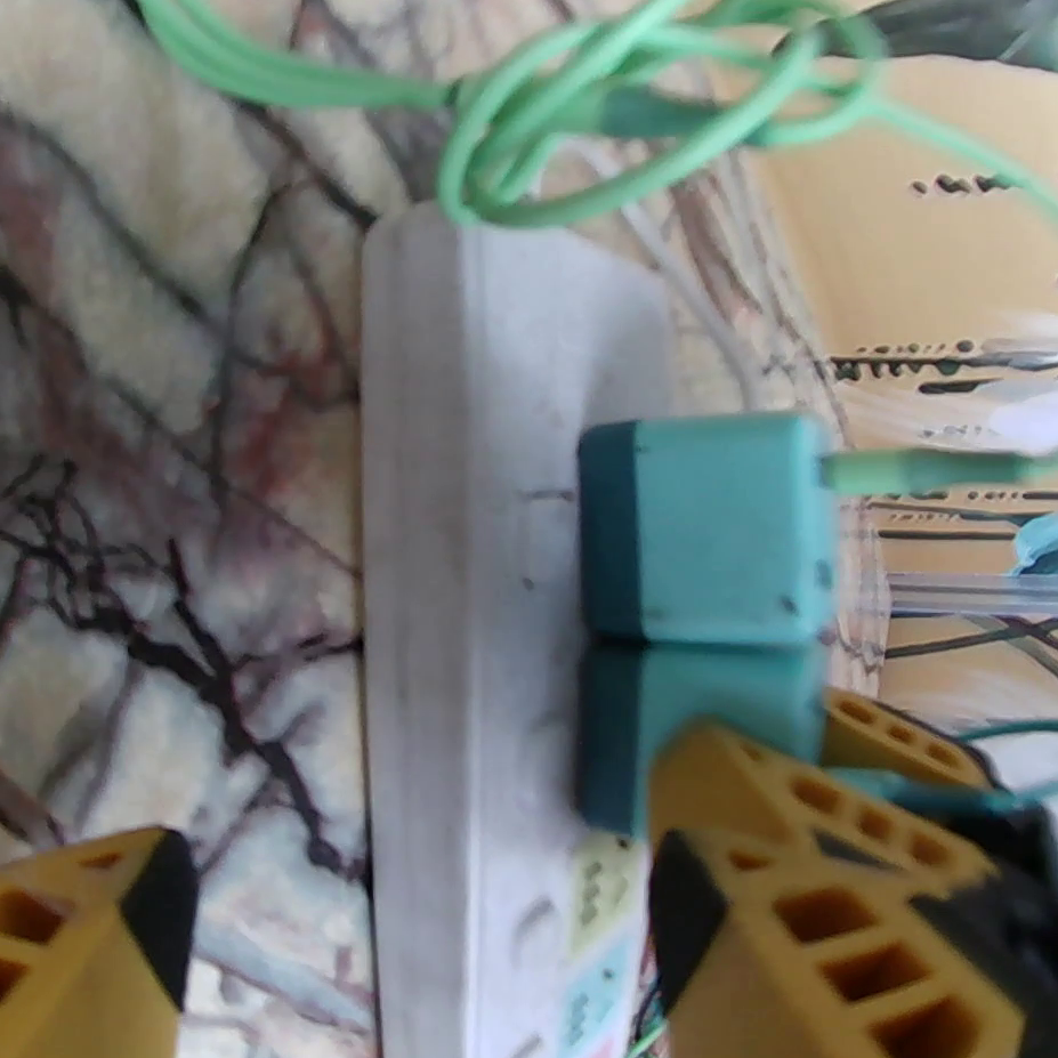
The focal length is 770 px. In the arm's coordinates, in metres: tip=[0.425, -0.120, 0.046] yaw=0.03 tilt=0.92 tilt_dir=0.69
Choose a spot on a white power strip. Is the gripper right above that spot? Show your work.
White power strip: pixel (500, 342)
Spot straight below the gripper: (218, 773)
Gap right in the picture ≈ 0.033 m
Gap up in the picture ≈ 0.072 m
Picture right, in the arm's axes = (cos(yaw), sin(yaw)) = (cos(0.03), sin(0.03)) = (1.000, 0.030)
Picture up, in the arm's axes = (-sin(yaw), cos(yaw)) = (-0.030, 1.000)
Move = gap right * picture right + gap up * picture up = 0.033 * (1.000, 0.030) + 0.072 * (-0.030, 1.000) = (0.031, 0.073) m
Target = tip + move = (0.425, -0.120) + (0.031, 0.073) = (0.456, -0.047) m
Length of the move = sqrt(0.031^2 + 0.073^2) = 0.079 m
Lined up (within 0.02 m)? 0.079 >= 0.02, so no
